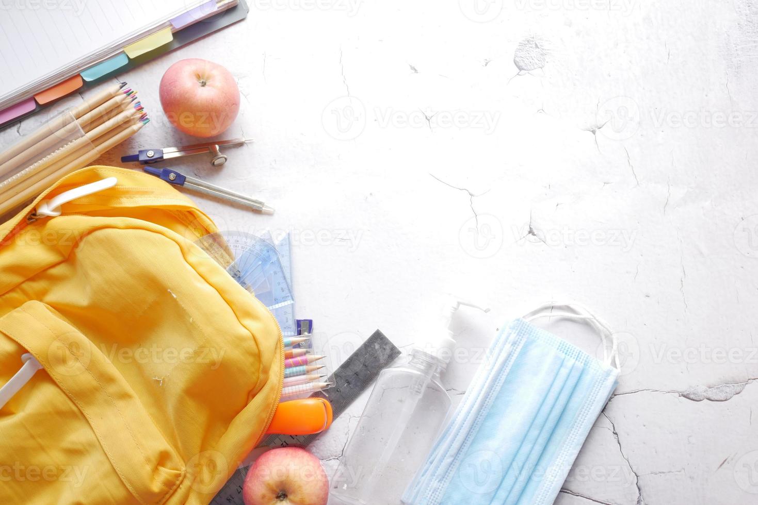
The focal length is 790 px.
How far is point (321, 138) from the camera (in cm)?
72.8
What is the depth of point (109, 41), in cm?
70.8
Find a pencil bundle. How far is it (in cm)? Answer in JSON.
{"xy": [302, 368], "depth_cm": 68.6}
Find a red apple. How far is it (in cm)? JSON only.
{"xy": [199, 97], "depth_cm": 67.5}
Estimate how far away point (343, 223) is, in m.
0.722
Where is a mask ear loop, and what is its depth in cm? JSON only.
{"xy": [583, 317], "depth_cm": 70.8}
